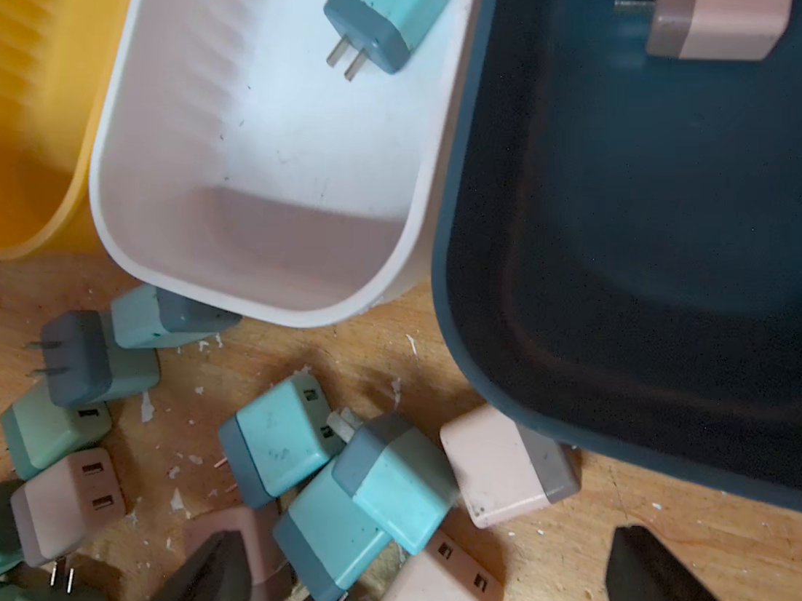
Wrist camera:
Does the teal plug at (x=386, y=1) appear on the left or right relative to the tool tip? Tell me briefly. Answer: The teal plug at (x=386, y=1) lies to the gripper's left.
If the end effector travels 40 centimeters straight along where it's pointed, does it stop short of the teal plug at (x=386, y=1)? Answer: no
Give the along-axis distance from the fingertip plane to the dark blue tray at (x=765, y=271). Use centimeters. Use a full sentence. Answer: The forward distance from the fingertips along the tool axis to the dark blue tray at (x=765, y=271) is 11.1 centimeters.
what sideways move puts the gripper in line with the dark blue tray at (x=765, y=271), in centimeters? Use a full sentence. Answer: Lining my fingers up with the dark blue tray at (x=765, y=271) takes a sideways move of 13.1 centimeters right.
